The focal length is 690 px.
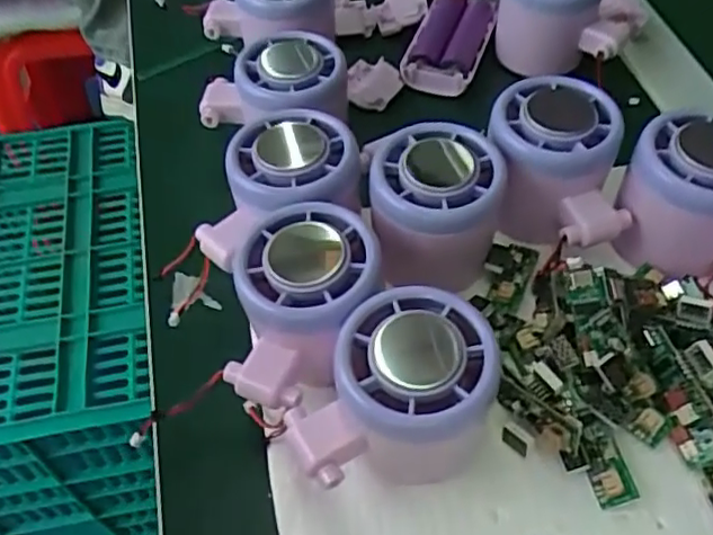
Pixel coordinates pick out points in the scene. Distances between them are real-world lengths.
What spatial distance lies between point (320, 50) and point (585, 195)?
144mm

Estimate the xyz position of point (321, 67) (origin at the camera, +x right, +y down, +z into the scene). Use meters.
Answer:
(-0.017, -0.097, 0.339)

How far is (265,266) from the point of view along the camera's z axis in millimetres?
251

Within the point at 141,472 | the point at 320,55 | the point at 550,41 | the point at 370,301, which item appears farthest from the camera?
the point at 141,472

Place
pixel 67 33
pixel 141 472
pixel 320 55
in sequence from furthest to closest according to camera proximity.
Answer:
pixel 67 33, pixel 141 472, pixel 320 55

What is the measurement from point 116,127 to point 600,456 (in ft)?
2.548

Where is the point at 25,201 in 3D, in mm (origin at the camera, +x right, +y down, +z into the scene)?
(-392, -78, 816)

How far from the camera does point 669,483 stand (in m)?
0.252

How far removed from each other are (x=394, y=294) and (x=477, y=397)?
46 millimetres

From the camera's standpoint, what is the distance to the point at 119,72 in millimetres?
852

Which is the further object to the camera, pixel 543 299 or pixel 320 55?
pixel 320 55

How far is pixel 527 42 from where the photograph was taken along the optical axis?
0.405m

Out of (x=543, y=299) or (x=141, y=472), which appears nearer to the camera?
(x=543, y=299)

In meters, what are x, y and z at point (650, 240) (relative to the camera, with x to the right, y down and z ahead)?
(0.125, -0.011, 0.292)

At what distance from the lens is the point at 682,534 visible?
24.3 cm

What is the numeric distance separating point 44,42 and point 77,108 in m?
0.382

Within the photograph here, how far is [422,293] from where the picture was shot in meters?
0.241

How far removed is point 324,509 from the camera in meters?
0.252

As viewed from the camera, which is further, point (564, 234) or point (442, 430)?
point (564, 234)

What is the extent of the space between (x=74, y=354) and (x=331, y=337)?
1.765 ft

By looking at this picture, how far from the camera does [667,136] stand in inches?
11.27

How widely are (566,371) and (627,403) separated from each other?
26mm

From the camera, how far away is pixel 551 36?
0.401 meters
